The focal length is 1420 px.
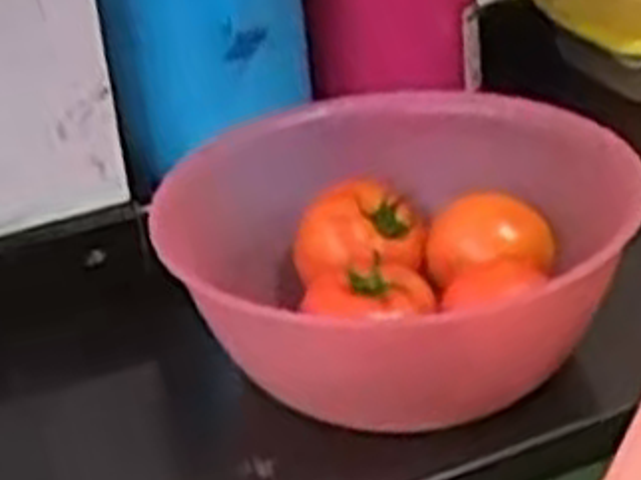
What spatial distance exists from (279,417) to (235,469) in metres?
0.05

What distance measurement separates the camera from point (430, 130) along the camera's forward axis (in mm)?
822

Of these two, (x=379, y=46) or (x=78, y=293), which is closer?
(x=78, y=293)

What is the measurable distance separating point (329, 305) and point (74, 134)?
18.4 centimetres

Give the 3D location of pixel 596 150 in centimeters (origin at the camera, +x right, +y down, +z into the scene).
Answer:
(15.3, -5.0, 77.6)

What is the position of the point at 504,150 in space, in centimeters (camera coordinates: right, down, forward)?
(10.4, -5.1, 79.7)

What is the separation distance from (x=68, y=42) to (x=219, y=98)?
14.9 centimetres

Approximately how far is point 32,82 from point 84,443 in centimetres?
19.5

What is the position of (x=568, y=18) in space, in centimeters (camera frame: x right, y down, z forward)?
(18.5, -16.6, 105.2)

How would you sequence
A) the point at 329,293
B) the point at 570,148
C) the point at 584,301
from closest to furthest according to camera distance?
the point at 584,301 → the point at 329,293 → the point at 570,148

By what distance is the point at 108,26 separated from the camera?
78.3cm

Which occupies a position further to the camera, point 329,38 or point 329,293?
point 329,38

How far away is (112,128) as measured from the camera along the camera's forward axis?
804mm

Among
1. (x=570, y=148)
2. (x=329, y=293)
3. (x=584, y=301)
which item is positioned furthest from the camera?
(x=570, y=148)

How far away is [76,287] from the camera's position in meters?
0.83

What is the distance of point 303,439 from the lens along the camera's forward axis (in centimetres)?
72.6

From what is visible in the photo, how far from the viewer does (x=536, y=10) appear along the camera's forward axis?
3.439 ft

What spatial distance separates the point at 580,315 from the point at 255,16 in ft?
1.02

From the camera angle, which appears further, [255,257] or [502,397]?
[255,257]

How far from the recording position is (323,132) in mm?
811

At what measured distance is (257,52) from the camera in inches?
33.52

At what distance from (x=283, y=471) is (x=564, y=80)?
18.43 inches

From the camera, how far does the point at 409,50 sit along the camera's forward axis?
3.287 ft
